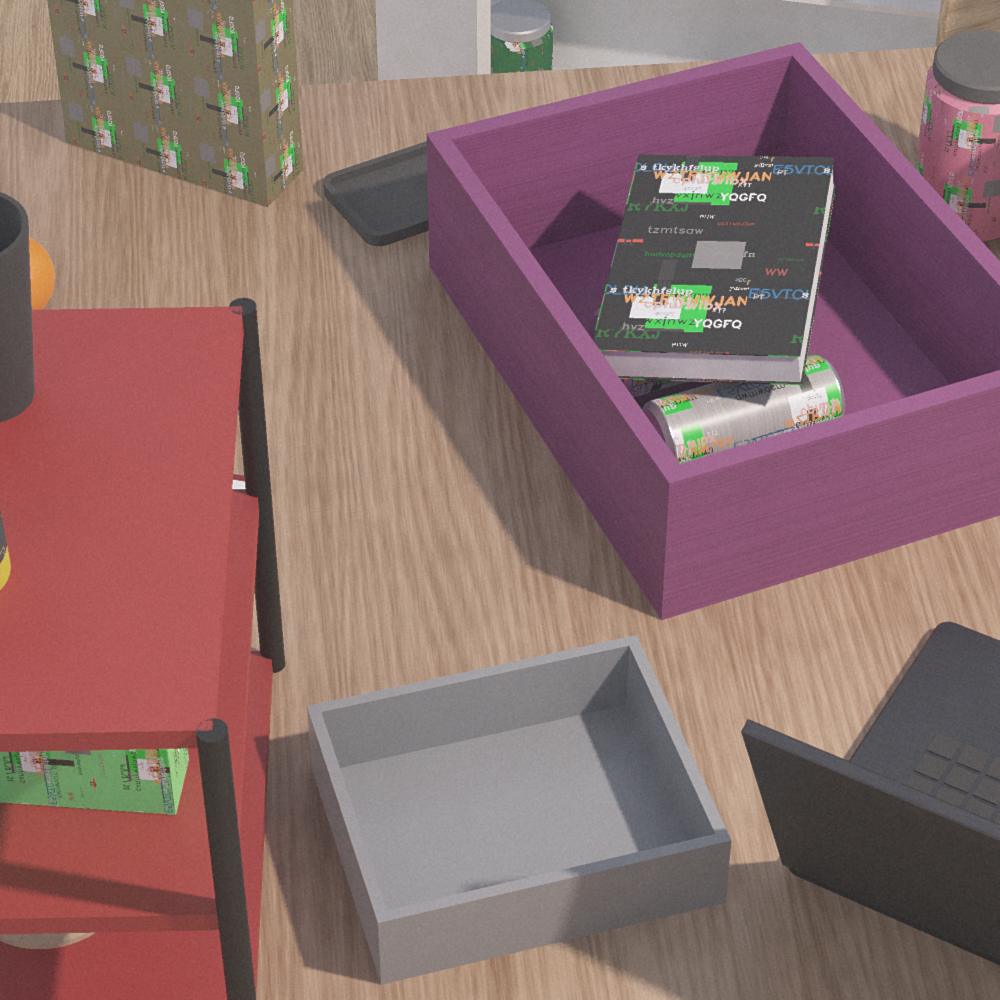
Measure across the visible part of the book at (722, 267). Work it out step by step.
Real size ≈ 14.4 cm
Opposite edges: (611, 264), (821, 271)
Size in the image = √((821 − 611)² + (271 − 264)²) = 210 px
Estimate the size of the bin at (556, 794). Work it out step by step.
Real size ≈ 21.3 cm
Opposite edges: (337, 847), (694, 761)
Size in the image = √((694 − 337)² + (847 − 761)²) = 367 px
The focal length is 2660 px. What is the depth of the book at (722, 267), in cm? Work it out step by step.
Distance from the camera = focal length × real size / size in the image = 2660 × 14.4 / 210 = 182.4 cm
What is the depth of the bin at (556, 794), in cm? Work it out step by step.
Distance from the camera = focal length × real size / size in the image = 2660 × 21.3 / 367 = 154.4 cm
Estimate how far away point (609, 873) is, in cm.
149.3
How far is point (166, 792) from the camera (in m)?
1.383
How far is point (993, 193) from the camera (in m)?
1.963
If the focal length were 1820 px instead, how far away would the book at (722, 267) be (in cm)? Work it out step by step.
Distance from the camera = focal length × real size / size in the image = 1820 × 14.4 / 210 = 124.8 cm
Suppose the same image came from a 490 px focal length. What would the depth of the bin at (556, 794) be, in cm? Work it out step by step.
Distance from the camera = focal length × real size / size in the image = 490 × 21.3 / 367 = 28.4 cm
